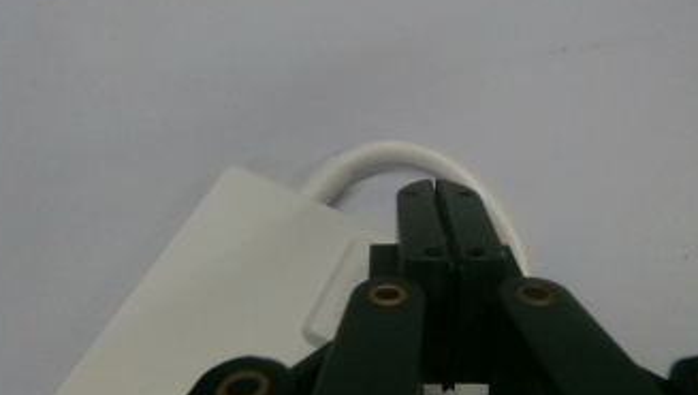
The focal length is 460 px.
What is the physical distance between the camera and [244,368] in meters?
0.063

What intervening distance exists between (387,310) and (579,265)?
0.097 m

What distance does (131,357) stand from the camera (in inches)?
4.36

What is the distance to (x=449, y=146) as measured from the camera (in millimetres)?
162

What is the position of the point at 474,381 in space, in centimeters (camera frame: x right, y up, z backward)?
(2.2, -3.2, -8.0)

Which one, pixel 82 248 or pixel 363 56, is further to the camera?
pixel 363 56

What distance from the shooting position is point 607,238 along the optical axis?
0.470 ft

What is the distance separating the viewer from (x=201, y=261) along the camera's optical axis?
0.121m

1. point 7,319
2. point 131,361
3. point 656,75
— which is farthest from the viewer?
point 656,75

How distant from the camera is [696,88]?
0.554 ft

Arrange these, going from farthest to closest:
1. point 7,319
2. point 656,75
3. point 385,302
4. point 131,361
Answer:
point 656,75, point 7,319, point 131,361, point 385,302

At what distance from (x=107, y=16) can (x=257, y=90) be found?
0.254 ft

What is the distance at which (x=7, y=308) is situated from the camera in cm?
14.4

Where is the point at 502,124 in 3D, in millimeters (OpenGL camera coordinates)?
(56, 27, -165)

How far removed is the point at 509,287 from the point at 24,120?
7.13 inches

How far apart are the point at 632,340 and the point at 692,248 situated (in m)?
0.039

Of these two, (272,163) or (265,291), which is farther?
(272,163)

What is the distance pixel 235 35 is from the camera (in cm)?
19.2

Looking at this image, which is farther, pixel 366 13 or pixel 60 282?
pixel 366 13

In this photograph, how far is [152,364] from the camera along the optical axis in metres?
0.110

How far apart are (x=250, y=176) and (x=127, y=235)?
51 mm

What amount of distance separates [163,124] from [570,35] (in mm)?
165

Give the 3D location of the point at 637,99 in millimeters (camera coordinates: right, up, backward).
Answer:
(110, 38, -168)
